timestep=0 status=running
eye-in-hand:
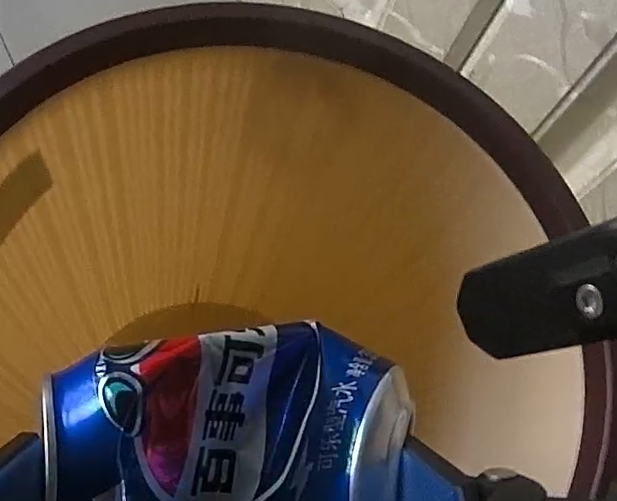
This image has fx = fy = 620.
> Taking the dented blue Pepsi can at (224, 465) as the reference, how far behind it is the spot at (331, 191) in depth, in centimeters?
16.4
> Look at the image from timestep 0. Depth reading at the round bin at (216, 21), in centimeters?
21.6
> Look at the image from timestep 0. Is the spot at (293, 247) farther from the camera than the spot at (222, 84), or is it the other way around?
spot at (293, 247)
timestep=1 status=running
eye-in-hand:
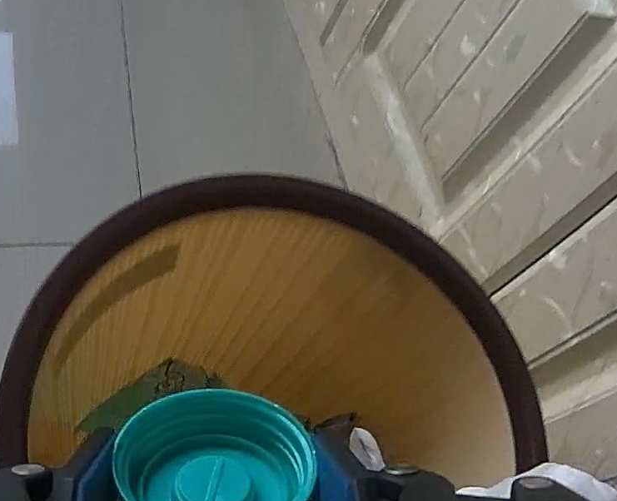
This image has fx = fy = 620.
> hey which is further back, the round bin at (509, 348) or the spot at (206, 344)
spot at (206, 344)
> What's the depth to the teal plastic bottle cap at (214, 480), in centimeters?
13.7
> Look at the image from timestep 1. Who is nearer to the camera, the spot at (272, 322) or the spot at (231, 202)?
spot at (231, 202)
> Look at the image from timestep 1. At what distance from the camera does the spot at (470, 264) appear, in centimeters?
46.2
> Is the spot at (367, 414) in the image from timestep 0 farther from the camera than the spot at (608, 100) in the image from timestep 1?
no
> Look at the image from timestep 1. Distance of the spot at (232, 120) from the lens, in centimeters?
67.6
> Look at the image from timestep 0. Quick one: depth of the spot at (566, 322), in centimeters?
10.2
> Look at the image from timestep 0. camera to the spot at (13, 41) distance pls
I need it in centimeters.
50.9
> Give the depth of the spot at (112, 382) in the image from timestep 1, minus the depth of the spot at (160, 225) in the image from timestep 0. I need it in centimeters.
5.7
